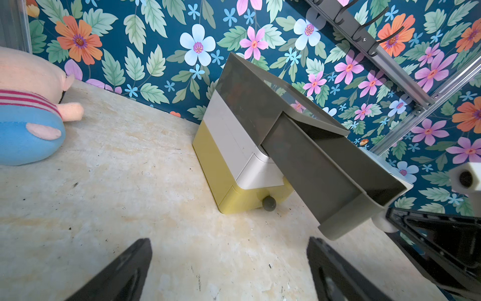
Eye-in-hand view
How do I reposition the tool tip sideways and up or down so it's aimed at the plush pig located at (34, 82)?
=> 27.0 centimetres left / 6.4 centimetres up.
How deep is the plush pig located at (34, 82) relative to the fingertips, in the gripper's pointing direction?
=> 18.1 centimetres.
